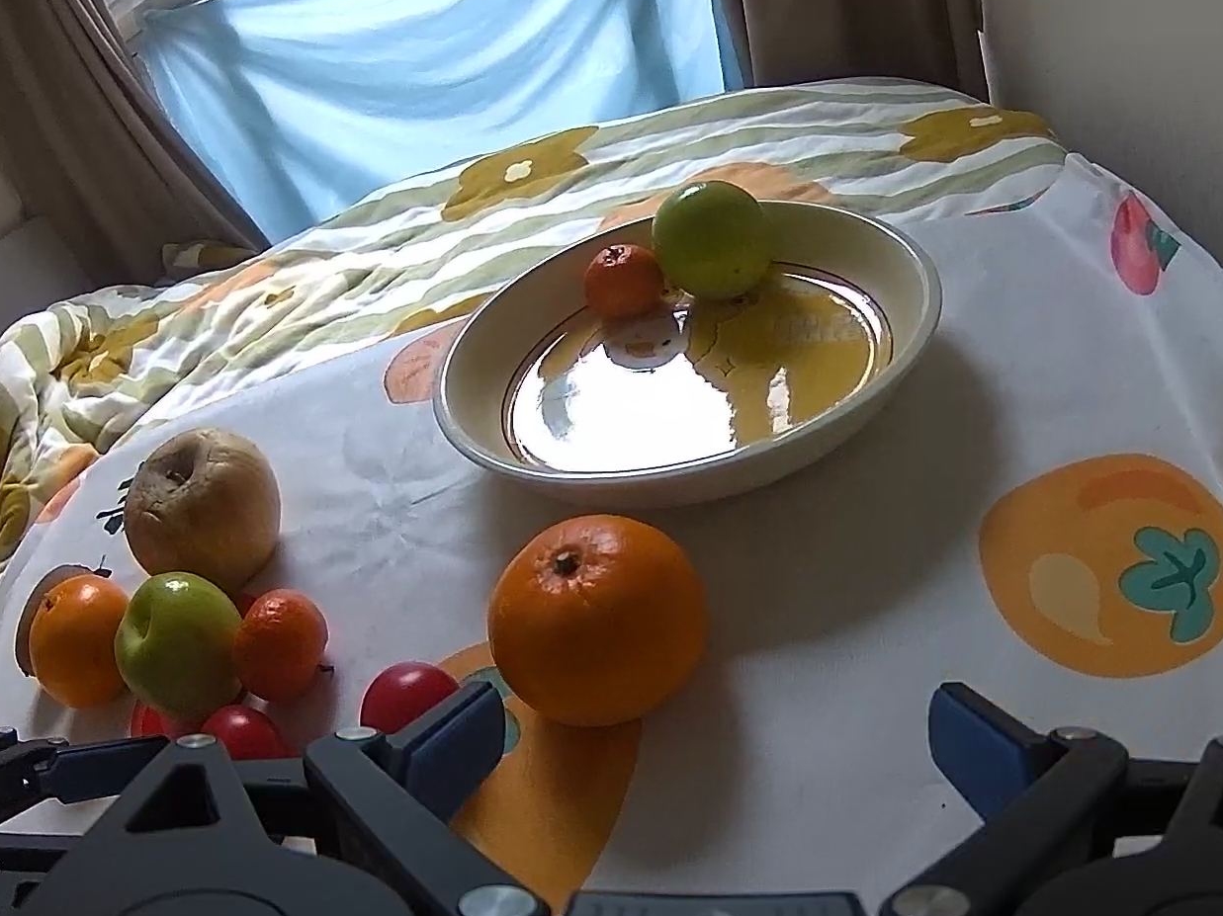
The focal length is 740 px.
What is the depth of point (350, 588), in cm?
25.6
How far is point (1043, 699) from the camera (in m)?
0.173
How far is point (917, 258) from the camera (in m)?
0.267
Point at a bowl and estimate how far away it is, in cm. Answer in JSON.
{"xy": [693, 402], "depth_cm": 27.8}
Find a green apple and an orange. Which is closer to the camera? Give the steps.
Green apple: at (177, 629), depth: about 20.1 cm
Orange: at (600, 608), depth: about 17.3 cm
Compare the depths: 17.3 < 20.1
Closer: orange
